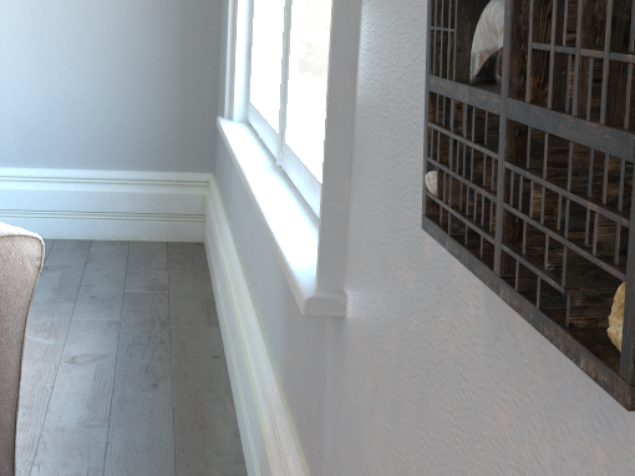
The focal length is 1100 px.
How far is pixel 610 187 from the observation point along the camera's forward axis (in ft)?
2.05

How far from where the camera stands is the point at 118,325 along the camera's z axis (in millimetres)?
4138

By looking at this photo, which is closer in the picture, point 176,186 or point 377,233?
point 377,233

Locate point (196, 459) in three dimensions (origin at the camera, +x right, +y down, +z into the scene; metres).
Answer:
(-0.33, 0.60, 2.99)

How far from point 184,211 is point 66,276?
0.94 meters

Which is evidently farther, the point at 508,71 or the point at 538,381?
the point at 538,381

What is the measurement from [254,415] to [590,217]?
2167 millimetres

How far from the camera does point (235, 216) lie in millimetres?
4090

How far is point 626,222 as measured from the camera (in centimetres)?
59

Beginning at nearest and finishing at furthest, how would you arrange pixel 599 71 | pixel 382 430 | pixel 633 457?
pixel 599 71 < pixel 633 457 < pixel 382 430

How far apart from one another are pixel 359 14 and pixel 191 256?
12.2ft

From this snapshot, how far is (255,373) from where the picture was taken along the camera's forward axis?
9.55 feet

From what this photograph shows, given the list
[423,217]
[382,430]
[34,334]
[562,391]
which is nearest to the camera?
[562,391]

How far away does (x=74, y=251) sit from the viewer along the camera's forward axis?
17.3 feet

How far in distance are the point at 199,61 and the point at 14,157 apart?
105cm

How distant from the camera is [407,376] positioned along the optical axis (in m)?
1.33

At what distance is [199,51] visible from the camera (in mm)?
5470

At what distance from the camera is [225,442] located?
123 inches

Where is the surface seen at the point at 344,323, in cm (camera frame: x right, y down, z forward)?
(4, 14, 177)

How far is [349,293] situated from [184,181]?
3.93 metres

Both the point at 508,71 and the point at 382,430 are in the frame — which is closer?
the point at 508,71

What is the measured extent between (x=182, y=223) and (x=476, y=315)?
462 cm

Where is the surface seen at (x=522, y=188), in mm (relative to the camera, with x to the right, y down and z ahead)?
(136, -33, 756)
